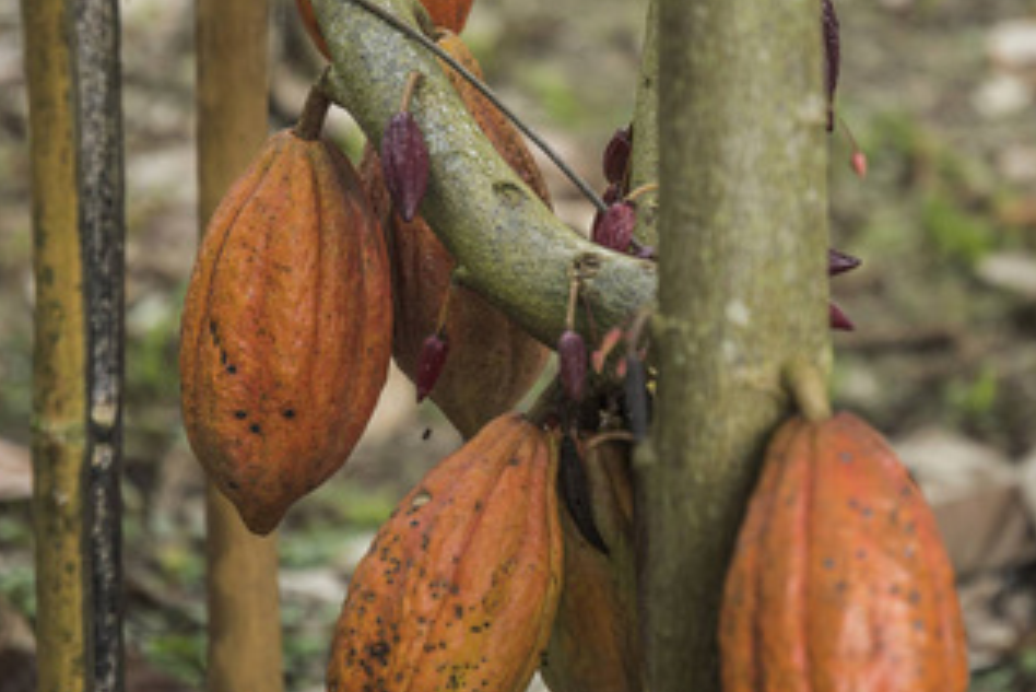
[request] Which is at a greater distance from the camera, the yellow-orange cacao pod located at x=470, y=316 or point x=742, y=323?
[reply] yellow-orange cacao pod located at x=470, y=316
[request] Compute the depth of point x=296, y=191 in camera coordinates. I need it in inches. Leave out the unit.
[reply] 42.5
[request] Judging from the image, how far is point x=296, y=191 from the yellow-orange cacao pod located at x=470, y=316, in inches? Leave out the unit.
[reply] 4.2
